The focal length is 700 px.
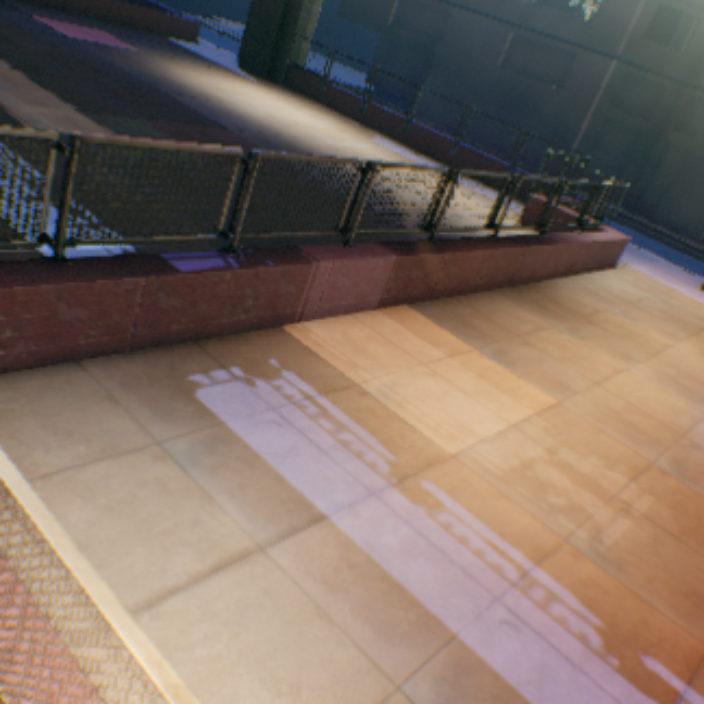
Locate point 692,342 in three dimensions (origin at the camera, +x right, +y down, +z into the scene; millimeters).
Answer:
(7518, -230, 15654)

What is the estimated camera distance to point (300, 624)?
5212 millimetres

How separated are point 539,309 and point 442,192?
11.8ft

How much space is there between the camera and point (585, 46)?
3232 centimetres

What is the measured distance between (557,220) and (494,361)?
1049cm

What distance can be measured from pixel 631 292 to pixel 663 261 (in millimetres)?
7374

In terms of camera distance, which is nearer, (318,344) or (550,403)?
(318,344)

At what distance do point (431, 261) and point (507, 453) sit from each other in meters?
4.20

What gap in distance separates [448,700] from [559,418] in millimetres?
5528

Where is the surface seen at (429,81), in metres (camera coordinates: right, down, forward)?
(4.15, -14.69, 37.60)

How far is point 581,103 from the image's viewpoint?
32.8 metres

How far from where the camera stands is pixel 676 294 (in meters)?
19.4

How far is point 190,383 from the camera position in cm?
751

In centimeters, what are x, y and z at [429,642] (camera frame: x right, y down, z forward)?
(60, 226, 550)

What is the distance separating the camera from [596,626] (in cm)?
632

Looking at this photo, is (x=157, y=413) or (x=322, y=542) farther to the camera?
(x=157, y=413)

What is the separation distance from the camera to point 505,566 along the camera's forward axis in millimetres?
6630

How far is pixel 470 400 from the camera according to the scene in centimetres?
943

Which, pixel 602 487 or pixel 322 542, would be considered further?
pixel 602 487

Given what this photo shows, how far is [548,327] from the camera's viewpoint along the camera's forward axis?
43.5 ft

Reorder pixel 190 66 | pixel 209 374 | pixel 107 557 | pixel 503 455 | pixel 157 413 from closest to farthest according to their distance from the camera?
pixel 107 557, pixel 157 413, pixel 209 374, pixel 503 455, pixel 190 66

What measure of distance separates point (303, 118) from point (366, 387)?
18.3 m

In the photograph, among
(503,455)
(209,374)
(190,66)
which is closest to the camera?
(209,374)
